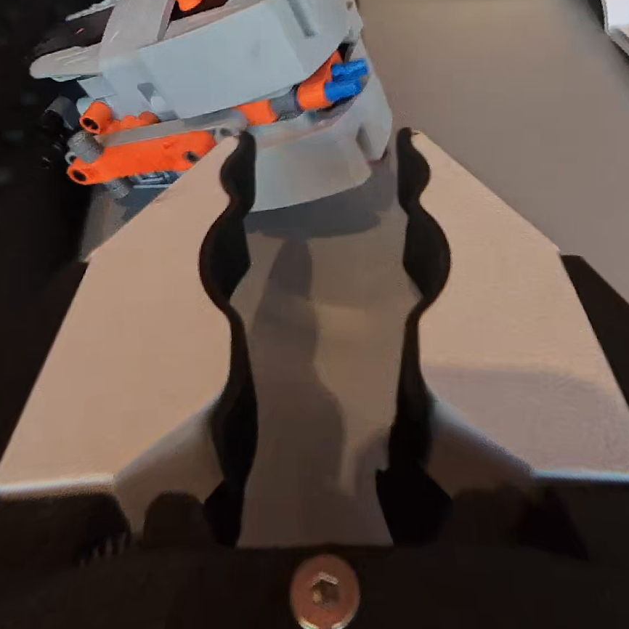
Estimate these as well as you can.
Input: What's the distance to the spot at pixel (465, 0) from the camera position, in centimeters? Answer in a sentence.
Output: The depth of the spot at pixel (465, 0) is 27.1 centimeters.
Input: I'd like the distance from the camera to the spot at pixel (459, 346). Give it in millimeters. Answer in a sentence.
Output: The spot at pixel (459, 346) has a depth from the camera of 80 millimeters.
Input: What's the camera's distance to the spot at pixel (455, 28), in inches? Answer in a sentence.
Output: Looking through the camera, the spot at pixel (455, 28) is about 10.3 inches away.
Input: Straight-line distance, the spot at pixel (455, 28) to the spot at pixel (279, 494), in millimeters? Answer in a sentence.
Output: The distance separating the spot at pixel (455, 28) and the spot at pixel (279, 494) is roughly 221 millimeters.
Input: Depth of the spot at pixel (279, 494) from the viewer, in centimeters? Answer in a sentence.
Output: The distance between the lens and the spot at pixel (279, 494) is 17.4 centimeters.
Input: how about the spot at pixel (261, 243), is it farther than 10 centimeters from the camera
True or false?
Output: True.
